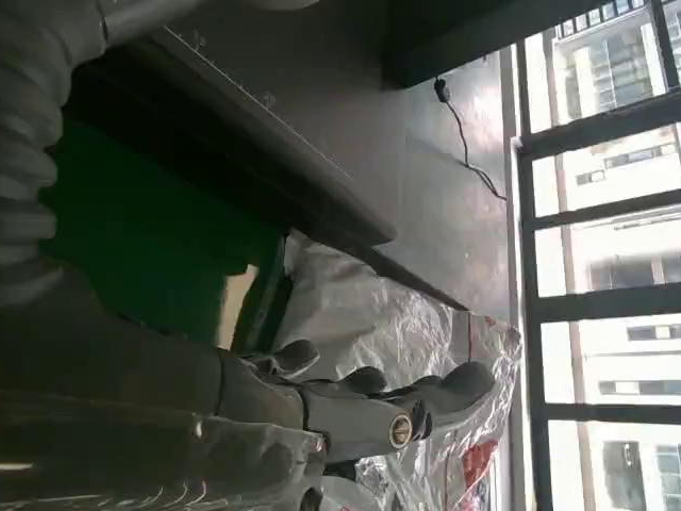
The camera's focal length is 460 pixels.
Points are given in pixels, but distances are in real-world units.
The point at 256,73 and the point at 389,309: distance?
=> 222 mm.
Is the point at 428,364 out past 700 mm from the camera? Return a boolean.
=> False
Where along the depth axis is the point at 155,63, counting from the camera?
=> 226 mm.
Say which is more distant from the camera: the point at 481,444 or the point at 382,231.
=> The point at 481,444.
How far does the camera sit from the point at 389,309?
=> 402 mm.
